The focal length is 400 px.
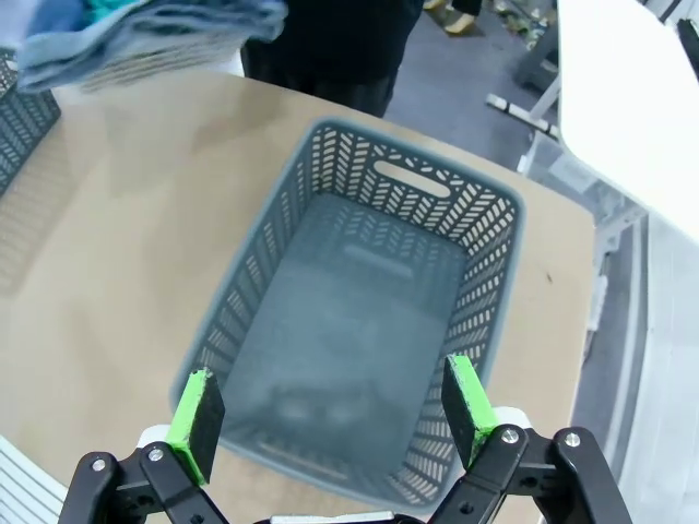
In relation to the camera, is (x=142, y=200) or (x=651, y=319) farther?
(x=651, y=319)

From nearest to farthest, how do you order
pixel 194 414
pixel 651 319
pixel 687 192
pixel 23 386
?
pixel 194 414, pixel 23 386, pixel 687 192, pixel 651 319

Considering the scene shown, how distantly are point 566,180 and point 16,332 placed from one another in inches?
76.85

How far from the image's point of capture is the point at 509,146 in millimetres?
1660

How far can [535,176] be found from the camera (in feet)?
5.25

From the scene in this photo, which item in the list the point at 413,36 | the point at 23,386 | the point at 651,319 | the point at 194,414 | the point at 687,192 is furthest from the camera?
the point at 413,36

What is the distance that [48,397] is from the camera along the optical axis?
13.81 inches

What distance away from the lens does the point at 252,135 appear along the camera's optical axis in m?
0.50

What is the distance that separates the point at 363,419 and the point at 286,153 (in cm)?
33.4

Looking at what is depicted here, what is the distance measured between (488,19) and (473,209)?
94.49 inches

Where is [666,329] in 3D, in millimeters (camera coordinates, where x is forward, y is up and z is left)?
(1247, -232, -1301)

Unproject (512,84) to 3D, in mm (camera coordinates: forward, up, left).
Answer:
(1821, 994, -864)

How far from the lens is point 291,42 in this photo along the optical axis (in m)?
0.57

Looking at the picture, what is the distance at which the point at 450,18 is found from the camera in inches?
76.09

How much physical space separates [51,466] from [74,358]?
13.6cm

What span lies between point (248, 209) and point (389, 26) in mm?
355

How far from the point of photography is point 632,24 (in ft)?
2.79

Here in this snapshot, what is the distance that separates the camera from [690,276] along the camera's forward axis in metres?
1.19

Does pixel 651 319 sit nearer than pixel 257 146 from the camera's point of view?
No

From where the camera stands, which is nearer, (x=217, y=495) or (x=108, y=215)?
(x=217, y=495)

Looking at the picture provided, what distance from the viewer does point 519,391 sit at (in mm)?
420

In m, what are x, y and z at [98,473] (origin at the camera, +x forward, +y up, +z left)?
(0.077, -0.051, 0.063)

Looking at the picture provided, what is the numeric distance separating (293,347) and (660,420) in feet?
4.83
